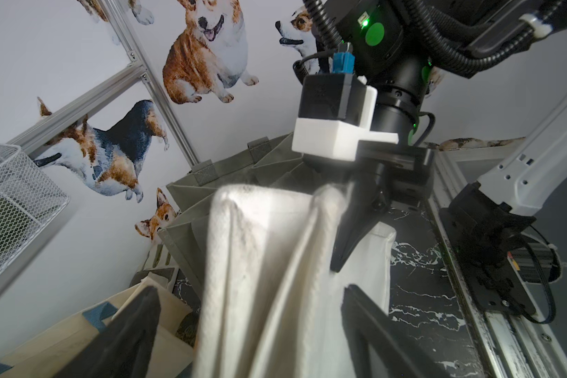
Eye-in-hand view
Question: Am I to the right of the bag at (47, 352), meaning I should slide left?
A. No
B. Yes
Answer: B

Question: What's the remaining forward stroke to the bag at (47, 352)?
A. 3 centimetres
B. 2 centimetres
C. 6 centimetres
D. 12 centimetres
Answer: D

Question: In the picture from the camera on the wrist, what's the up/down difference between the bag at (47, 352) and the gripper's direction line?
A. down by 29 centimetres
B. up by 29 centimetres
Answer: A

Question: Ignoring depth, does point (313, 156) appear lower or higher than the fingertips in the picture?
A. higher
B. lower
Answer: A

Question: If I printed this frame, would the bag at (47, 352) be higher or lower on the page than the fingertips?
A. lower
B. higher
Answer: A

